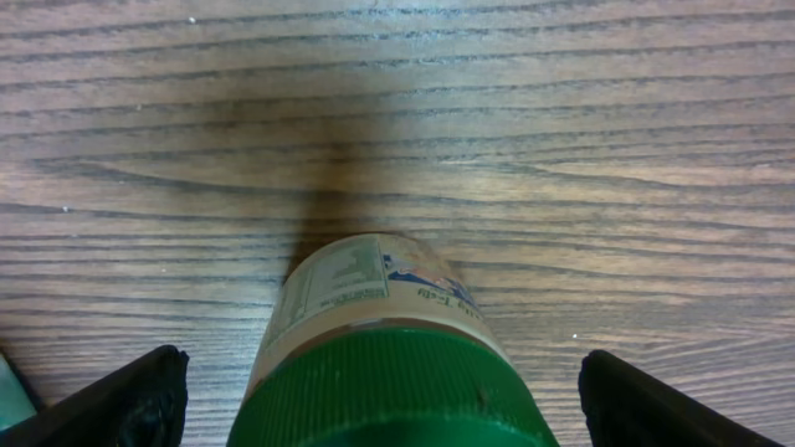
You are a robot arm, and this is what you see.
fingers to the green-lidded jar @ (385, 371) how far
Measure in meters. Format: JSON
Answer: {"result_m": 0.024}
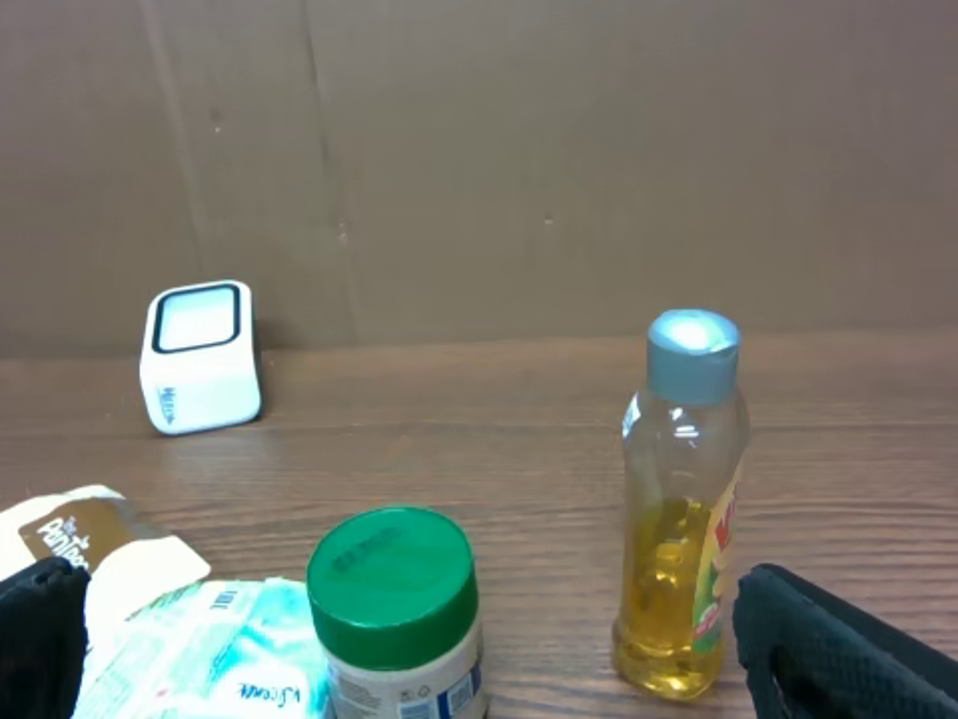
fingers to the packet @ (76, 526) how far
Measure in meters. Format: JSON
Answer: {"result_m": 0.347}
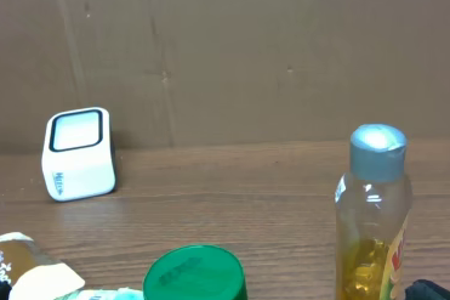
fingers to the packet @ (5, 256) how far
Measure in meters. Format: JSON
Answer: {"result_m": 0.346}
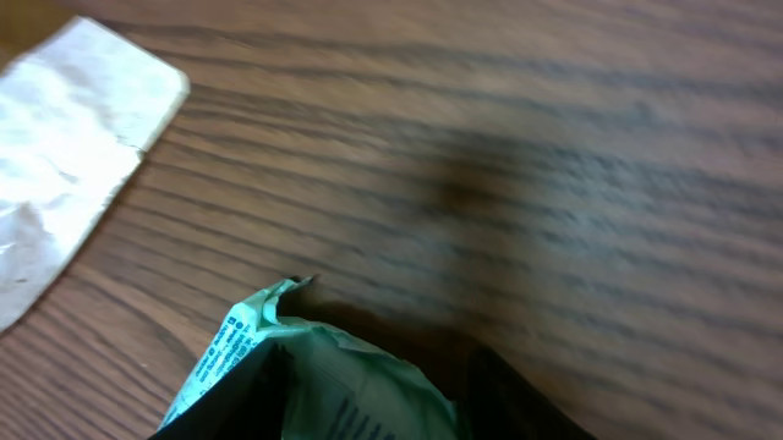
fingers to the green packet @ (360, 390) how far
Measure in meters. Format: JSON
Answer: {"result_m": 0.012}
